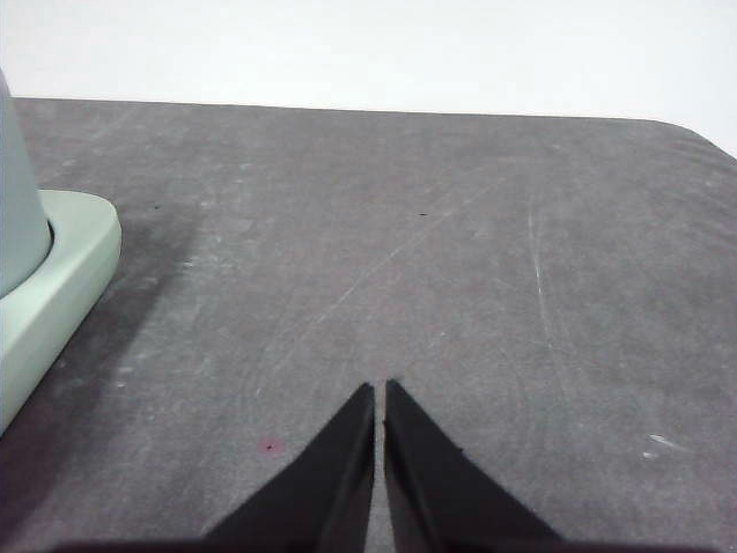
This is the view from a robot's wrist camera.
Prompt: What distance is the bare grey table near (x=461, y=252) from the camera at?
(a) 40.0 cm
(b) 58.3 cm
Response: a

Prompt: how far away is the spot at pixel (x=434, y=57) from the camera in this shot
(a) 253.6 cm
(b) 64.6 cm
(c) 128.0 cm
Response: b

Prompt: how far away is the spot at pixel (x=270, y=467) from the camera in this shot
(a) 23.8 cm
(b) 12.0 cm
(c) 6.1 cm
(d) 47.2 cm
Response: a

Prompt: How far away does the spot at pixel (x=54, y=104) sit from the point where this was shot?
(a) 64.4 cm
(b) 30.4 cm
Response: a

Prompt: What depth does the camera see the spot at pixel (x=478, y=275) at?
(a) 82.2 cm
(b) 37.5 cm
(c) 17.1 cm
Response: b

Prompt: Which is the more distant of the spot at pixel (x=422, y=450) and the spot at pixel (x=225, y=395)?
(a) the spot at pixel (x=225, y=395)
(b) the spot at pixel (x=422, y=450)
Response: a

Prompt: What depth does the camera see the spot at pixel (x=367, y=29) at?
(a) 14.3 cm
(b) 62.9 cm
(c) 30.0 cm
Response: b

Prompt: Calculate the distance from the bare grey table near (x=461, y=252) to the spot at pixel (x=54, y=104).
(a) 81.2 cm
(b) 55.0 cm
Response: b

